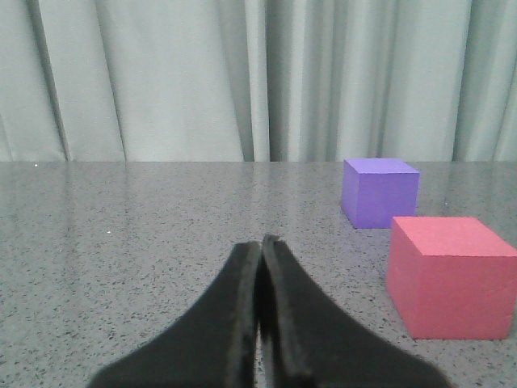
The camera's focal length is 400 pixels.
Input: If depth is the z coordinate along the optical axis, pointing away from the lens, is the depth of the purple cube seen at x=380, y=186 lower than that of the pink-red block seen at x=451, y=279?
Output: No.
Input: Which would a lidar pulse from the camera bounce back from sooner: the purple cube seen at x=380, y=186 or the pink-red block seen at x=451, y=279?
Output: The pink-red block.
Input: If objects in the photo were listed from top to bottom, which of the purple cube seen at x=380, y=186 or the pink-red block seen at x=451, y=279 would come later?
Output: The pink-red block.
